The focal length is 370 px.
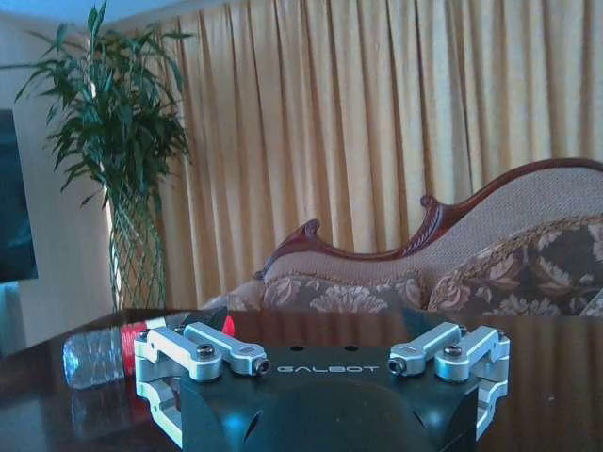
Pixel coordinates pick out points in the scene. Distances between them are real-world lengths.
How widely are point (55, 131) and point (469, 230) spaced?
8.547ft

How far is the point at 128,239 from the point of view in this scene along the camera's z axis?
6.688 feet

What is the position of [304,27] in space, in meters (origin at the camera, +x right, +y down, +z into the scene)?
(0.041, -1.264, 2.308)

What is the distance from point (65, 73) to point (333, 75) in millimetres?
1479

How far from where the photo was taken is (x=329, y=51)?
2271mm

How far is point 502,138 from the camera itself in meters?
2.074

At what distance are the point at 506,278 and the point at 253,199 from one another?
1.655 m

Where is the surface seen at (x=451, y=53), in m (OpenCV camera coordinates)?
(0.855, -0.978, 2.041)

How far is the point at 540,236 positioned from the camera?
1.321m

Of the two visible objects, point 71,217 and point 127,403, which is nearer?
point 127,403

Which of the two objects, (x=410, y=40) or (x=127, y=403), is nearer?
(x=127, y=403)

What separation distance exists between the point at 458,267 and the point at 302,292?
2.115 feet

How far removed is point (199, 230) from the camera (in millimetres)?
2669

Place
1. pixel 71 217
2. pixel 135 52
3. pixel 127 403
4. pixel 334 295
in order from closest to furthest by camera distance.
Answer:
1. pixel 127 403
2. pixel 334 295
3. pixel 135 52
4. pixel 71 217

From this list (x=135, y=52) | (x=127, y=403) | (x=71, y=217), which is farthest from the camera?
(x=71, y=217)

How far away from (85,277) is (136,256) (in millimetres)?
915

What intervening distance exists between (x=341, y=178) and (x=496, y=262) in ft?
3.796

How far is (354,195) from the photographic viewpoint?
231.0 cm

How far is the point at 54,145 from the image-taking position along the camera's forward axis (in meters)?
2.435

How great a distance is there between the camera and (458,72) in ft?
6.743

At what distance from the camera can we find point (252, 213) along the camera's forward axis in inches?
101.08

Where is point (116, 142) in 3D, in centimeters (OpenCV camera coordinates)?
(-94.9, -44.8, 191.3)

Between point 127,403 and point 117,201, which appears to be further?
point 117,201
